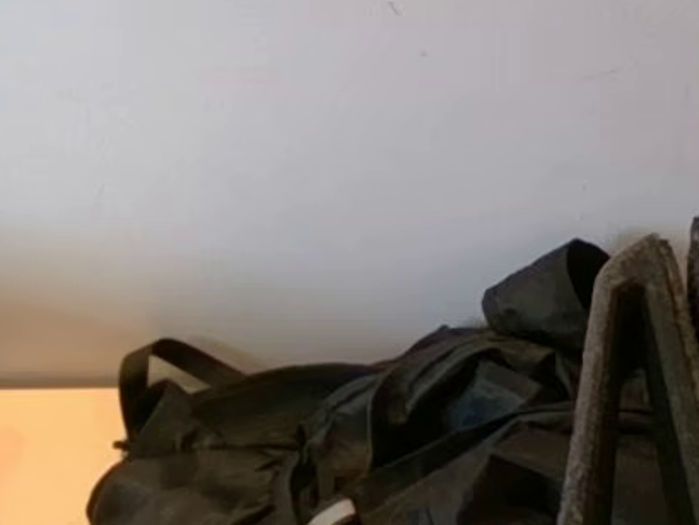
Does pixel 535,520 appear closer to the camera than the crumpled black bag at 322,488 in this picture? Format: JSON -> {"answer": true}
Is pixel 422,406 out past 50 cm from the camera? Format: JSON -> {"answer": true}
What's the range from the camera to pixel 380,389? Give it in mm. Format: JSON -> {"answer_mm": 726}
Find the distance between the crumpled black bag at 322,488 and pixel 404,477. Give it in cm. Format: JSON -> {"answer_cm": 6.1}
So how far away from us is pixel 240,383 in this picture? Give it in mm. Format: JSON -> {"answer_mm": 817}
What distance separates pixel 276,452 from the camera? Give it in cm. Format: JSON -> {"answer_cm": 75.0}
